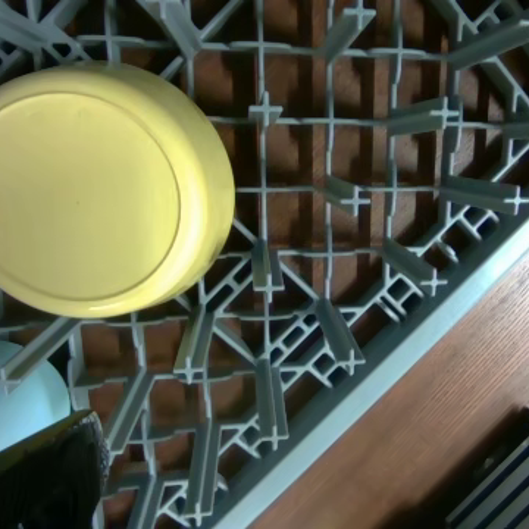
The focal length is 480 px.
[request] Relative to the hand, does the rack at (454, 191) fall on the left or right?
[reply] right
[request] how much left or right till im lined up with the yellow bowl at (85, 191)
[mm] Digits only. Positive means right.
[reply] -97
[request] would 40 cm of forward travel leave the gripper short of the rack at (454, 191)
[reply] no
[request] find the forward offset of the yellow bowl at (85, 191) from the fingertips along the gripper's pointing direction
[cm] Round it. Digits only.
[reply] 11
